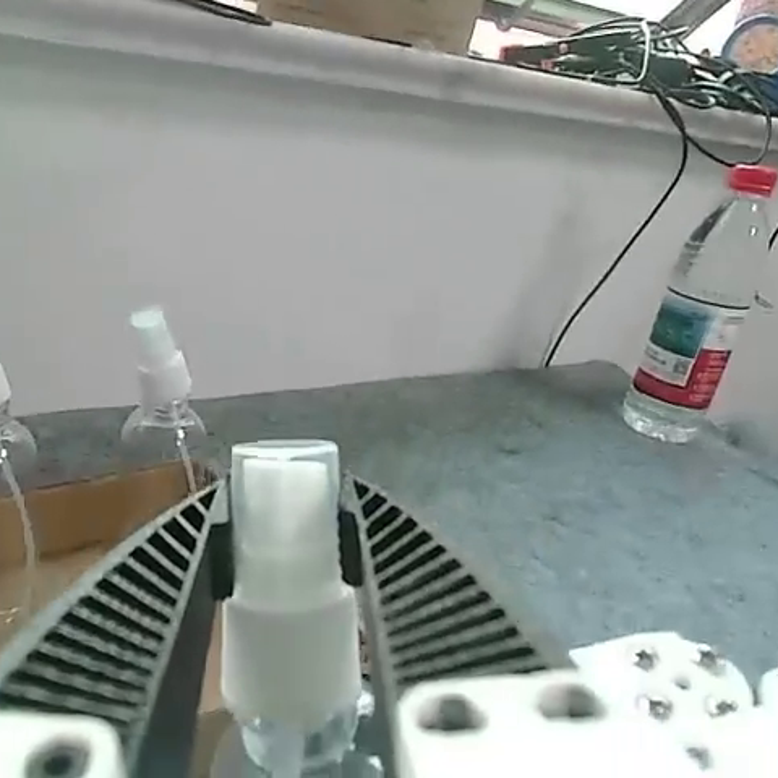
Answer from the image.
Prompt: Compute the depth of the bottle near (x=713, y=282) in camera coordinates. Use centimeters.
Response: 55.2 cm.

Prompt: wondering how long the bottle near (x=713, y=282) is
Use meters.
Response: 0.219 m.

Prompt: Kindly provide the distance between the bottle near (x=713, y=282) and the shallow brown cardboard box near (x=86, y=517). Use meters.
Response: 0.482 m.

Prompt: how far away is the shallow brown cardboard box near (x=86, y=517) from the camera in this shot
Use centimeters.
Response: 37.7 cm.

